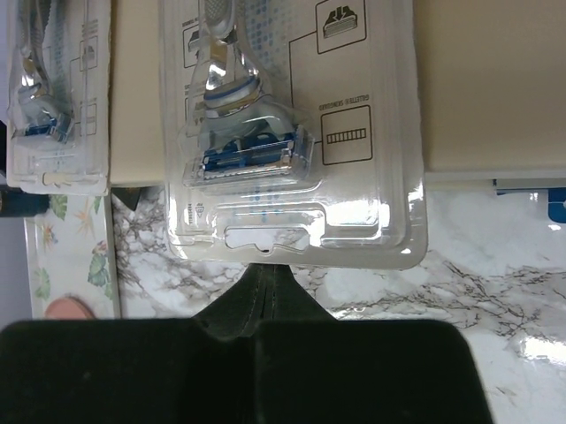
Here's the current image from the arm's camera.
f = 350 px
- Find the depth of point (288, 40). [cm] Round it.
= 11
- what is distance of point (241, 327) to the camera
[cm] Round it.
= 7
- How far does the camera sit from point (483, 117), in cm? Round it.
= 9
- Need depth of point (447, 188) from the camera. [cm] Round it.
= 29
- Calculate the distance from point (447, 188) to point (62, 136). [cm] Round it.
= 28
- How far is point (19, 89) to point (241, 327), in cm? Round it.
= 21
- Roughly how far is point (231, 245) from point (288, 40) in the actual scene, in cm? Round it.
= 7
